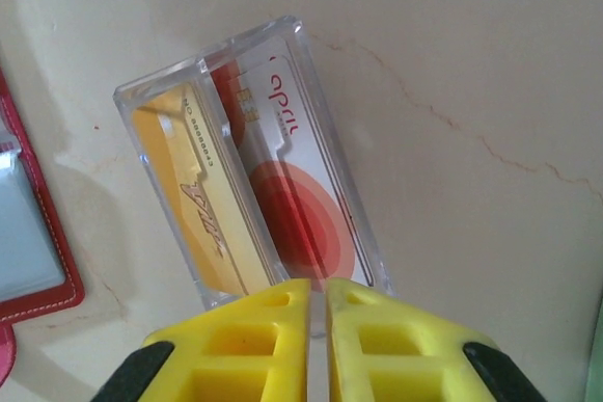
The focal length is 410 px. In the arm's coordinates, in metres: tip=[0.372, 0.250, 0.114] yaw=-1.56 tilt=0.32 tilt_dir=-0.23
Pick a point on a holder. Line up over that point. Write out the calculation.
Holder: pixel (20, 236)
Where the gripper would land: (308, 231)
Error right in the image ≈ -0.123 m
Error up in the image ≈ -0.015 m
Image right, in the arm's axes = (cos(yaw), sin(yaw)) = (cos(-1.56), sin(-1.56)) = (0.011, -1.000)
Image up, in the arm's axes = (-sin(yaw), cos(yaw)) = (1.000, 0.011)
Move = error right × image right + error up × image up = -0.123 × (0.011, -1.000) + (-0.015) × (1.000, 0.011) = (-0.016, 0.123) m
Target = tip + move = (0.372, 0.250) + (-0.016, 0.123) = (0.356, 0.373) m
Distance to move = √((-0.016)² + 0.123²) = 0.124 m
Already lined up (within 0.02 m)? 0.124 ≥ 0.02, so no
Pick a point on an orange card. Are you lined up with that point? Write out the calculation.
Orange card: pixel (207, 216)
Where the gripper would land: (308, 231)
Error right in the image ≈ -0.039 m
Error up in the image ≈ -0.001 m
Image right, in the arm's axes = (cos(yaw), sin(yaw)) = (cos(-1.56), sin(-1.56)) = (0.011, -1.000)
Image up, in the arm's axes = (-sin(yaw), cos(yaw)) = (1.000, 0.011)
Move = error right × image right + error up × image up = -0.039 × (0.011, -1.000) + (-0.001) × (1.000, 0.011) = (-0.001, 0.039) m
Target = tip + move = (0.372, 0.250) + (-0.001, 0.039) = (0.371, 0.289) m
Distance to move = √((-0.001)² + 0.039²) = 0.039 m
Lined up (within 0.02 m)? 0.039 ≥ 0.02, so no
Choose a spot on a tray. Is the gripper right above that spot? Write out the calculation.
Tray: pixel (161, 85)
Where the gripper would land: (308, 231)
Error right in the image ≈ -0.051 m
Error up in the image ≈ 0.050 m
Image right, in the arm's axes = (cos(yaw), sin(yaw)) = (cos(-1.56), sin(-1.56)) = (0.011, -1.000)
Image up, in the arm's axes = (-sin(yaw), cos(yaw)) = (1.000, 0.011)
Move = error right × image right + error up × image up = -0.051 × (0.011, -1.000) + 0.050 × (1.000, 0.011) = (0.049, 0.052) m
Target = tip + move = (0.372, 0.250) + (0.049, 0.052) = (0.421, 0.302) m
Distance to move = √(0.049² + 0.052²) = 0.071 m
Lined up (within 0.02 m)? 0.071 ≥ 0.02, so no
